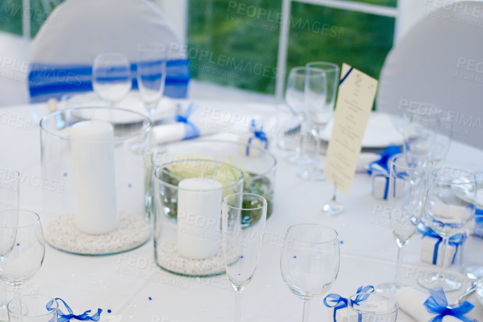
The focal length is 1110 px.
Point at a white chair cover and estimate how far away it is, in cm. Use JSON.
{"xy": [470, 74], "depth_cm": 258.3}
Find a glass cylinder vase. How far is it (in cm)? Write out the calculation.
Location: (94, 178)
Edges: (94, 107), (96, 253)
Size in pixels = √((96 − 94)² + (253 − 107)²) = 146 px
Actual size ≈ 24.0 cm
Depth = focal length × actual size / size in pixels = 1110 × 24.0 / 146 = 182.5 cm
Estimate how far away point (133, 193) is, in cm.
189.5
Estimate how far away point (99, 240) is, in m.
1.802
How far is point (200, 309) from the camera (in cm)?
162.9
